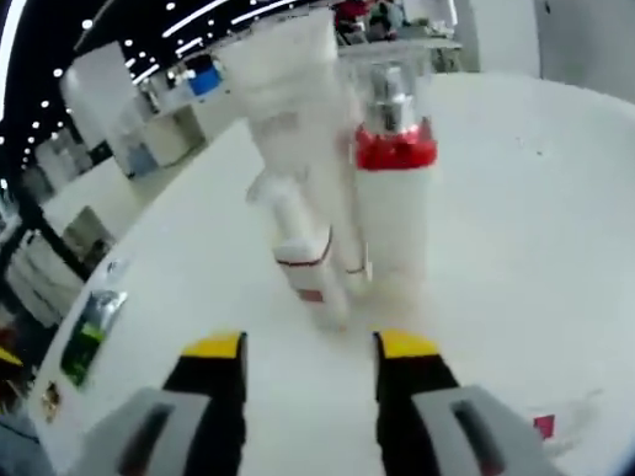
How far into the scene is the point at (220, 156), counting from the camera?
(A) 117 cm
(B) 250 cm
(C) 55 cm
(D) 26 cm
C

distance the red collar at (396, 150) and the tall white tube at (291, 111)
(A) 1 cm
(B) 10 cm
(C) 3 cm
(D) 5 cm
D

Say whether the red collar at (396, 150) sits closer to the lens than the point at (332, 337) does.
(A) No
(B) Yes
B

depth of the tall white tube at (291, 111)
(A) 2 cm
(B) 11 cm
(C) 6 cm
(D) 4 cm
B

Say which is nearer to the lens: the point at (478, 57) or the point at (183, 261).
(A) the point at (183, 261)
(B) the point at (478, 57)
A

